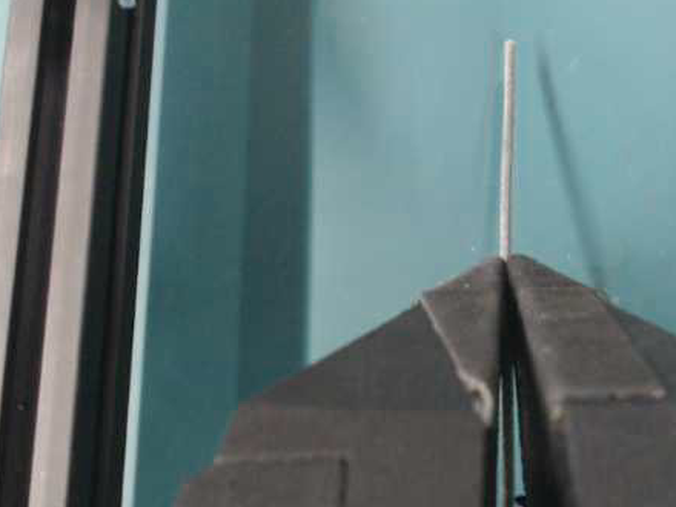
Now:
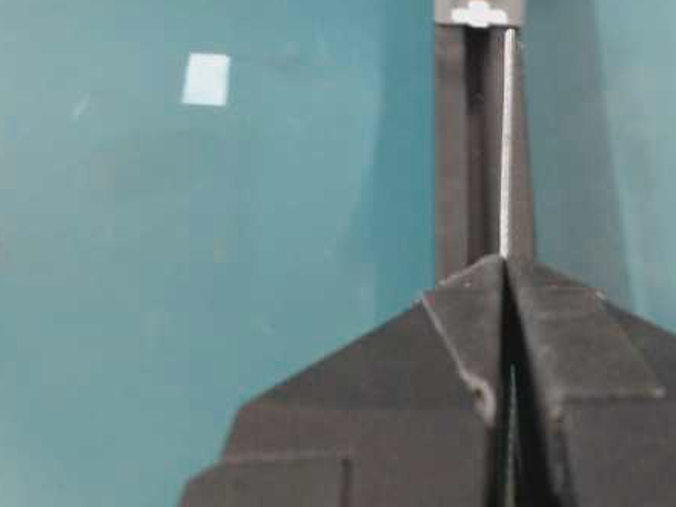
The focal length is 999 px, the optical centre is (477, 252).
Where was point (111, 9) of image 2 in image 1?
out of view
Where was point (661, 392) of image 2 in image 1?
on the gripper
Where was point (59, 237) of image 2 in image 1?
out of view
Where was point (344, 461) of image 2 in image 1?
on the gripper
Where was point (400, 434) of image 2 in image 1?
on the gripper
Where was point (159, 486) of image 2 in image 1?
out of view
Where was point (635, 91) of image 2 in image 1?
out of view
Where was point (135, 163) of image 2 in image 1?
out of view
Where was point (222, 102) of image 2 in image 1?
out of view
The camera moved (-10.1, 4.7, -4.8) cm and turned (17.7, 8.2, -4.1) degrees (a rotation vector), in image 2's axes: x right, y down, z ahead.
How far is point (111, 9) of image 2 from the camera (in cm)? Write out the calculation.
Match in image 1: out of view, so can't triangulate
Depth by eye ≈ 27.8 cm
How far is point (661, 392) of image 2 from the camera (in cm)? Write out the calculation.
Match in image 1: it moves with the camera, so can't triangulate
Depth by eye ≈ 9.7 cm
